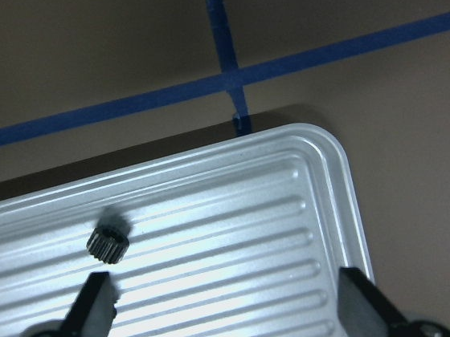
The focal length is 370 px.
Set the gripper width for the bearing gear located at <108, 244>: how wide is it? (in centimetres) 2.2 cm
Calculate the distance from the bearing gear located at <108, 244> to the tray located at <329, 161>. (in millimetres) 134 mm
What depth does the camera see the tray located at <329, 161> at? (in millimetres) 213 mm
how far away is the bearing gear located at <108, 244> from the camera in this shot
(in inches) 8.2 in
